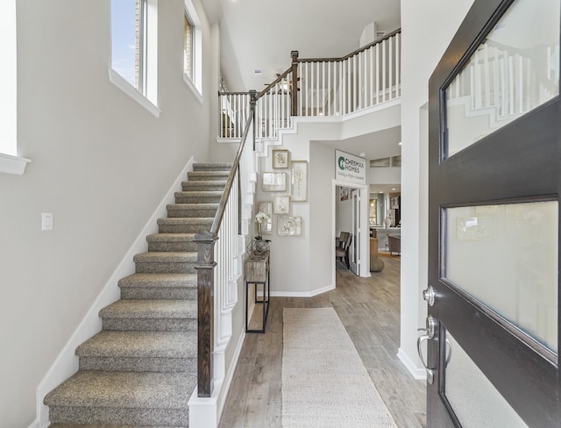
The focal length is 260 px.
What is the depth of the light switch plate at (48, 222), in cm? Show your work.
Edge pixels: (47, 212), (47, 230)
Actual size ≈ 11.8 cm
Size in the image = 230 - 212 = 18 px
Distance from the camera = focal length × actual size / size in the image = 260 × 11.8 / 18 = 170.4 cm
